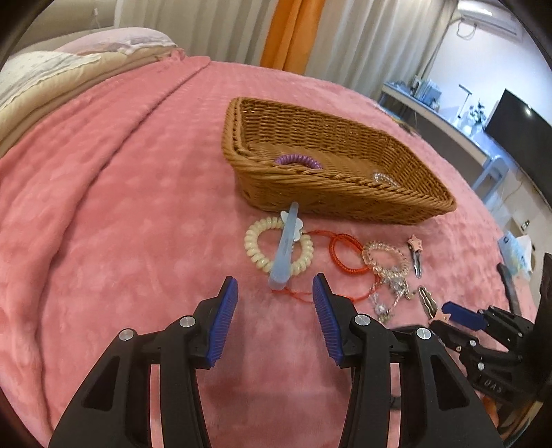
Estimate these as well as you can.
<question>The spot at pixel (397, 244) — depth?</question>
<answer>approx. 20.9 cm</answer>
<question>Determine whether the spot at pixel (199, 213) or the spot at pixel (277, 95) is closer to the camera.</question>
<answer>the spot at pixel (199, 213)</answer>
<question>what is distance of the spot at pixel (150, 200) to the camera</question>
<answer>approx. 16.6 cm</answer>
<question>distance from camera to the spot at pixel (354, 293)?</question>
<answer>approx. 15.5 cm</answer>
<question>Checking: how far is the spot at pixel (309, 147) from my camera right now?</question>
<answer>approx. 29.1 cm</answer>
